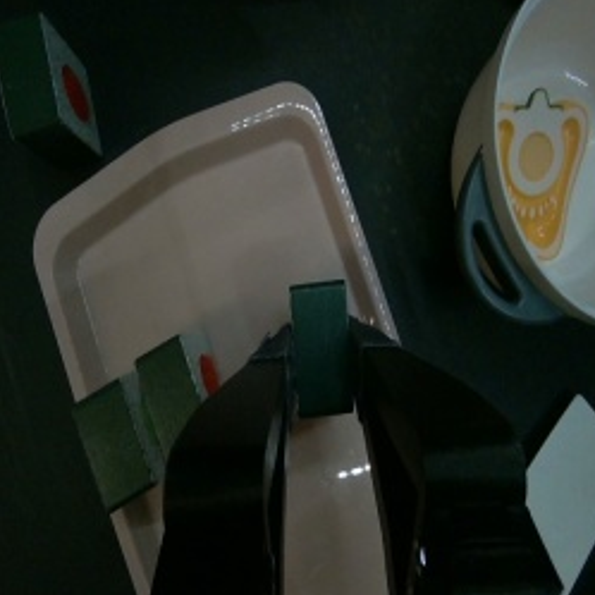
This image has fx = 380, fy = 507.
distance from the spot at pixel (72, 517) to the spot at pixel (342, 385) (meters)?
Approx. 0.139 meters
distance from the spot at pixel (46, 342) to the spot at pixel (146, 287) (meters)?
Approx. 0.050 meters
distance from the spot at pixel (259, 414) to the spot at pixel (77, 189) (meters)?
Approx. 0.144 meters
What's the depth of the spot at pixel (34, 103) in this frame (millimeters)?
Approx. 152 millimeters
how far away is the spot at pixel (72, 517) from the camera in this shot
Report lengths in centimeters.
Approx. 17.4 centimeters
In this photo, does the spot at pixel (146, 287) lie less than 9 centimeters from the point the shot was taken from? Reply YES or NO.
NO
